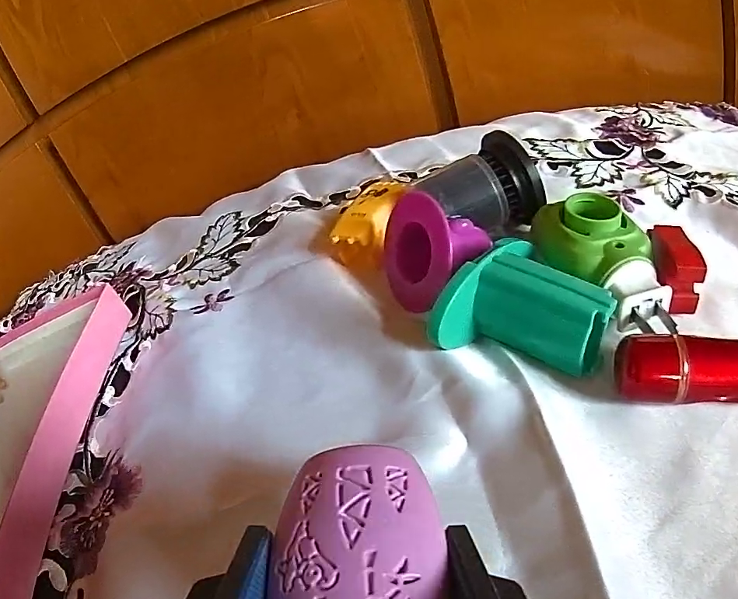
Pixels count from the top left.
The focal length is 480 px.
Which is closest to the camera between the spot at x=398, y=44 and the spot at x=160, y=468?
spot at x=160, y=468

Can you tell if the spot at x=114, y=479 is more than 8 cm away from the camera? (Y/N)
Y

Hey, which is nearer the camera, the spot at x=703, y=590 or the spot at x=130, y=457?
spot at x=703, y=590

